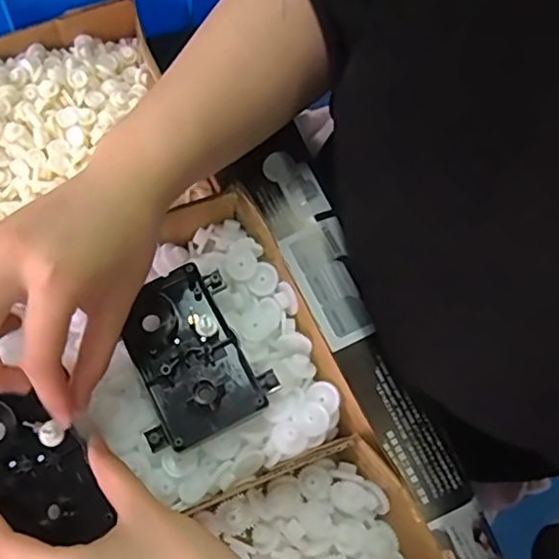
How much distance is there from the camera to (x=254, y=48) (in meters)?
0.353

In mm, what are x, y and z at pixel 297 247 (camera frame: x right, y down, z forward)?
(11, -22, 427)

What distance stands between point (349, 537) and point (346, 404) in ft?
0.248

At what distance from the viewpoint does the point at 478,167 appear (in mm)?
461

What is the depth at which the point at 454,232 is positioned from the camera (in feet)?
1.536

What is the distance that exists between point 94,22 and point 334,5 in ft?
0.559

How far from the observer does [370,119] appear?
46.7 cm

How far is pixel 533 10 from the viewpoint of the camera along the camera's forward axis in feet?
1.406

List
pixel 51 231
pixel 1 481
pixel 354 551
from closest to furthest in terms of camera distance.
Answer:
pixel 51 231, pixel 1 481, pixel 354 551

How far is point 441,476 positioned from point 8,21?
412 millimetres

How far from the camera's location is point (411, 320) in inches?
18.38

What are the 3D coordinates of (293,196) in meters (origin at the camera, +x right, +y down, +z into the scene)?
(0.009, -0.059, 0.436)

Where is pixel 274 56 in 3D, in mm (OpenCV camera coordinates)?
(-4, -130, 359)

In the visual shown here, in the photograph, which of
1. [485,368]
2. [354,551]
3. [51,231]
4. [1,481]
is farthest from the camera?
[485,368]

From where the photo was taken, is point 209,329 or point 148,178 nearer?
point 148,178

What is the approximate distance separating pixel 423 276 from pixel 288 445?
0.193 meters

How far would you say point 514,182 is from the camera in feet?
1.493

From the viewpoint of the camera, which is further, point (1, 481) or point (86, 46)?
point (86, 46)

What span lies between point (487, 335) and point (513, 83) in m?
0.177

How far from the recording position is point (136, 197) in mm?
300

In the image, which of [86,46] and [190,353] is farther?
[86,46]

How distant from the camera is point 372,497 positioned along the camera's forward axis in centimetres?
35.2

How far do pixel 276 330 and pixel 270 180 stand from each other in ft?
0.410
